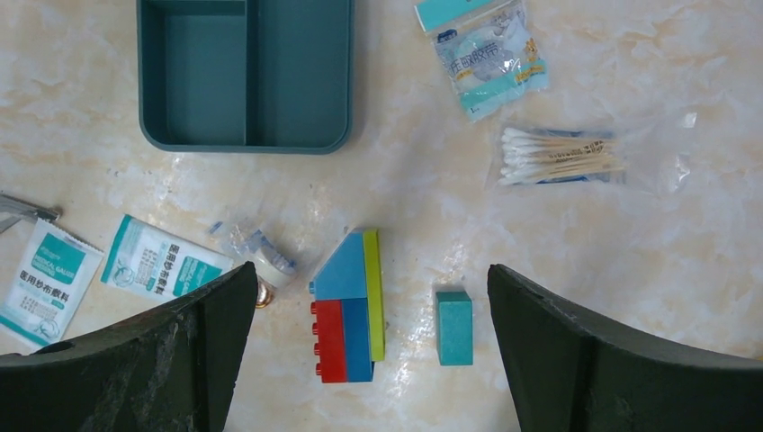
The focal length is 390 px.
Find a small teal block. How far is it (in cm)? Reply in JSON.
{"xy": [453, 301], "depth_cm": 28.9}
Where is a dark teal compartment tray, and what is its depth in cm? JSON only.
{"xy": [245, 60], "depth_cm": 28.6}
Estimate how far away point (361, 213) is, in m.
0.31
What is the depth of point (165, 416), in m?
0.08
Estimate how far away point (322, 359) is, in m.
0.29
